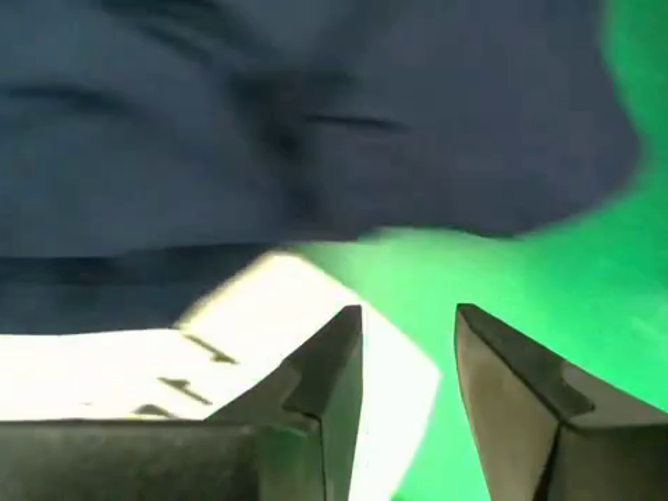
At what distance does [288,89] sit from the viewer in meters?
0.181

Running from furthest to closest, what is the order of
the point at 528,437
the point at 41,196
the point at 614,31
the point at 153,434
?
the point at 614,31
the point at 41,196
the point at 528,437
the point at 153,434

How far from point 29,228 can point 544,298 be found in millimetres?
217

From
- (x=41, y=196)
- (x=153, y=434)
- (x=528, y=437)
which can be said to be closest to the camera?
(x=153, y=434)

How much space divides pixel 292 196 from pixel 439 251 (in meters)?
0.070

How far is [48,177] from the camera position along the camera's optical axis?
161 mm

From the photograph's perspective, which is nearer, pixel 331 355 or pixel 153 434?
pixel 153 434

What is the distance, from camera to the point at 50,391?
0.165 metres

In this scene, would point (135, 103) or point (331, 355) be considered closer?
point (331, 355)

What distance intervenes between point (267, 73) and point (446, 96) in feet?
0.248

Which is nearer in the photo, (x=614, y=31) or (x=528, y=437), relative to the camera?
(x=528, y=437)

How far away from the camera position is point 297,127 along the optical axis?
0.183 meters

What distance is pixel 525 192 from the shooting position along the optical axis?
204 mm

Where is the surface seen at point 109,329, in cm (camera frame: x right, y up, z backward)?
(-8.1, -2.9, -16.9)

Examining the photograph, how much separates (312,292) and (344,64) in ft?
0.307

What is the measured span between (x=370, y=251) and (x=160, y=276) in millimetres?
84

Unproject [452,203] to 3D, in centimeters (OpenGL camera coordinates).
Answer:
(5.3, 2.1, -19.7)

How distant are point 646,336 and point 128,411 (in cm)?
25.4

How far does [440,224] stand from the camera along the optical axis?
7.81 inches

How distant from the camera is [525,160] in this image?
0.203 metres

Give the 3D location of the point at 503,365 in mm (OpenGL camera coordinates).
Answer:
(30, -20, -78)

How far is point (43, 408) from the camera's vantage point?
16.5 centimetres

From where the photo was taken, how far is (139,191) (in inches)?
6.50
